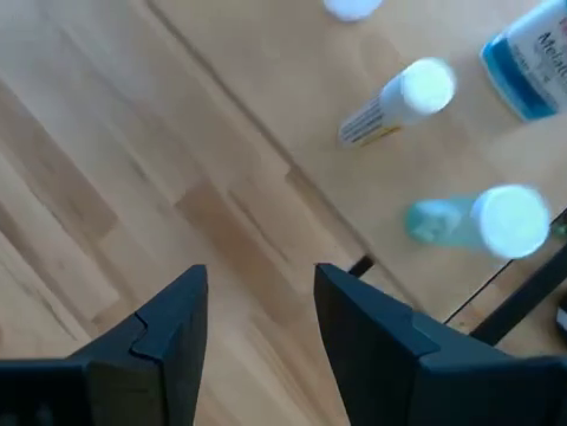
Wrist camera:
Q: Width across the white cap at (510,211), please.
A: It's about 2.7 cm across.
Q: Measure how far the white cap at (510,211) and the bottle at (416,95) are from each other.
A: Straight line: 5.8 cm.
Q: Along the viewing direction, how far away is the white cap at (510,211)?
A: Its depth is about 13.9 cm.
